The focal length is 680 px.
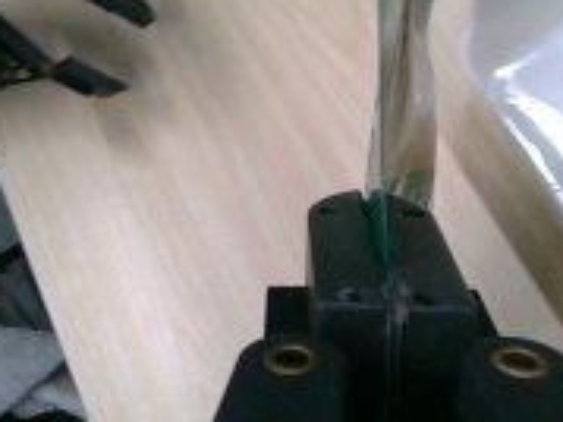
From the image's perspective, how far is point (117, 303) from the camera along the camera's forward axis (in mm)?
414

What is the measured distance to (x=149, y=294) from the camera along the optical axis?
41.0cm

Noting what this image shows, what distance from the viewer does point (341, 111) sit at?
41.0cm

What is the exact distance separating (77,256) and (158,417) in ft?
0.372

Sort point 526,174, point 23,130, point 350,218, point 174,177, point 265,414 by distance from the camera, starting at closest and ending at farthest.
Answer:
point 265,414
point 350,218
point 526,174
point 174,177
point 23,130

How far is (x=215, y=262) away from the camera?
40.5cm

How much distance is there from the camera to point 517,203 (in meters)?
0.370

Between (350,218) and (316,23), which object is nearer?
(350,218)

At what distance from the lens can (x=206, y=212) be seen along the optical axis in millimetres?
416

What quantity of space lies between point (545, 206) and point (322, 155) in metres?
0.129

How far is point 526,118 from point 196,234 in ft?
0.664

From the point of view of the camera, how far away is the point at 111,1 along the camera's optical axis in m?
0.413

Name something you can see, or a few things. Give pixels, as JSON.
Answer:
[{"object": "pouch", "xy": [401, 55]}]

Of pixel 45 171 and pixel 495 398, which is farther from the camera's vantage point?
pixel 45 171

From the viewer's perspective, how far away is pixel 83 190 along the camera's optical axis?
44.2cm

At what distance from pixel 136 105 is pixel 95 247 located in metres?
0.096

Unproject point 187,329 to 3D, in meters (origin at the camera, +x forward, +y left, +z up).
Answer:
(0.398, 0.055, -0.068)

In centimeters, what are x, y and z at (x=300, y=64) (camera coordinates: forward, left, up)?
(42.6, -1.2, 9.2)
